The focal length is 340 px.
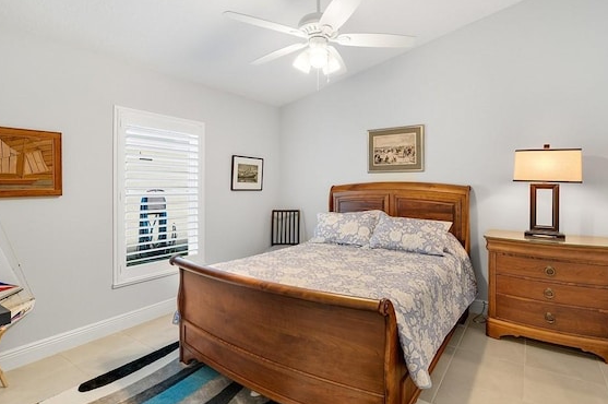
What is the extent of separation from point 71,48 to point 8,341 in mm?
2272

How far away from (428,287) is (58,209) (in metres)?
2.87

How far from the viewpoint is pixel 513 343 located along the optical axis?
282cm

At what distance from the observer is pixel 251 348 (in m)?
2.07

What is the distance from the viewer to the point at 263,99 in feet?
14.9

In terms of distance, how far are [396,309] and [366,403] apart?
47 cm

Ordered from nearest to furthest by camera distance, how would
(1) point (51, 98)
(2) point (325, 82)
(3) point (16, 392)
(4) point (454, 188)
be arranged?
(3) point (16, 392) < (1) point (51, 98) < (4) point (454, 188) < (2) point (325, 82)

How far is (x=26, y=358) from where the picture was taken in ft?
8.54

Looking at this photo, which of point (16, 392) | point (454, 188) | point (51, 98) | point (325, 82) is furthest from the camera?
point (325, 82)

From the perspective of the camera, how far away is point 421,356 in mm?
1733

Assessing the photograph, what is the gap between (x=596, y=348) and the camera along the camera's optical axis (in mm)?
2468

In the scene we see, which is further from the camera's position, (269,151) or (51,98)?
(269,151)

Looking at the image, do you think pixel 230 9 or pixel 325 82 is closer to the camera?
pixel 230 9

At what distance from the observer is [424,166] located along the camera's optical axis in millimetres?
3744

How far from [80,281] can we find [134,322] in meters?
0.67

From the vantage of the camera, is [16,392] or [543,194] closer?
[16,392]

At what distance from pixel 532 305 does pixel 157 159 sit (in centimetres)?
364

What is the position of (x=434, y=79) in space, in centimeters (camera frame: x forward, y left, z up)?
(363, -145, 136)

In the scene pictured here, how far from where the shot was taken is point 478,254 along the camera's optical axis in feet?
11.3

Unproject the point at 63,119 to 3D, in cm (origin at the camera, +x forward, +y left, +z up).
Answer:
(275, 192, 66)

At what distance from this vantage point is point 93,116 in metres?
2.92

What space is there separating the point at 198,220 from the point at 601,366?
3.79 meters

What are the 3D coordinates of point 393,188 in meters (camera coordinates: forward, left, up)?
(3.86, -1.04, 0.16)
